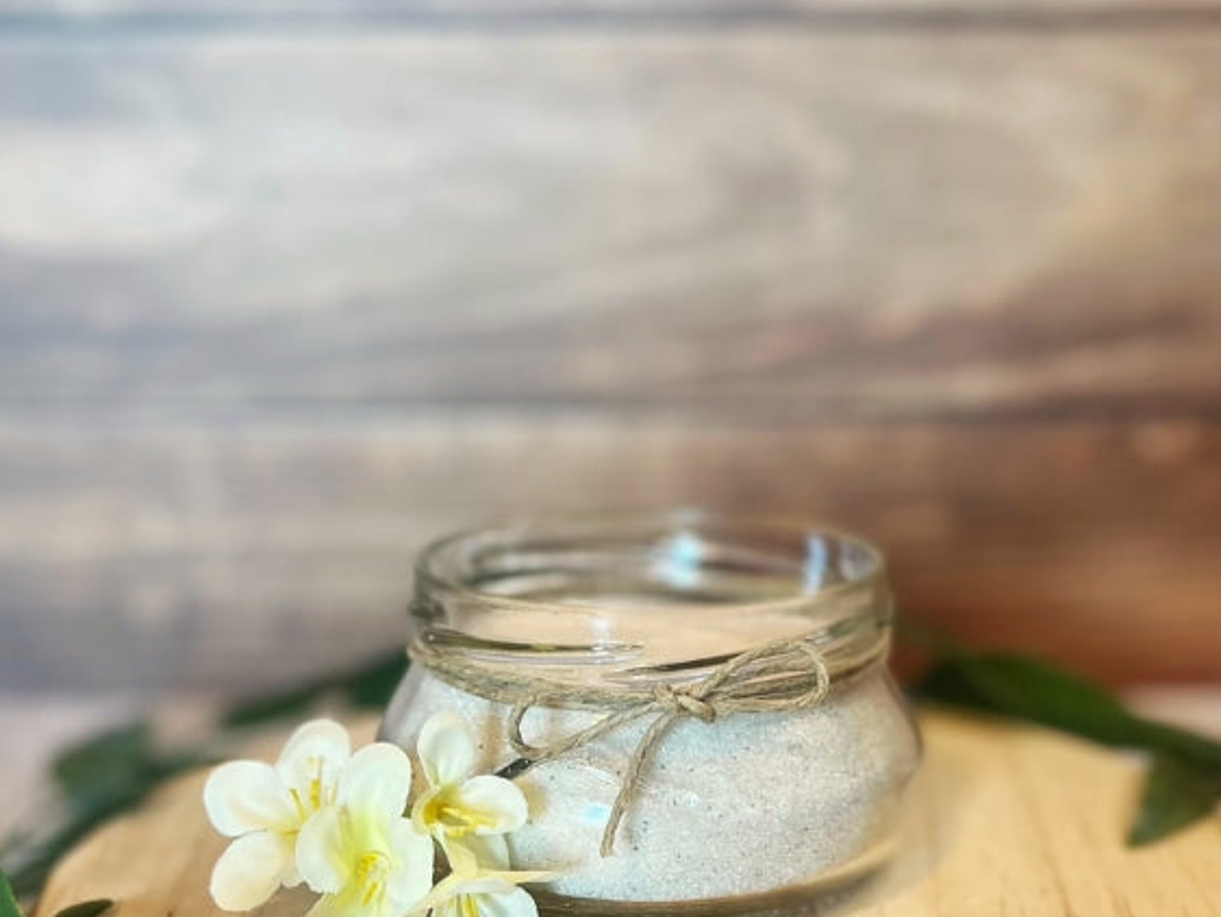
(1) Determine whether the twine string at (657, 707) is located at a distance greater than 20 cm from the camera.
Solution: Yes.
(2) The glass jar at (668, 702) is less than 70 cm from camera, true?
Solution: Yes.
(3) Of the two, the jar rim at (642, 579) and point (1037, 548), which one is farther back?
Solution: Point (1037, 548).
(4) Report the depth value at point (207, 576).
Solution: About 60.9 cm.
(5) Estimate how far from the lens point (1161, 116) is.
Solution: About 56.5 cm.
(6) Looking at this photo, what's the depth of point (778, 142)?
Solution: About 56.7 cm.
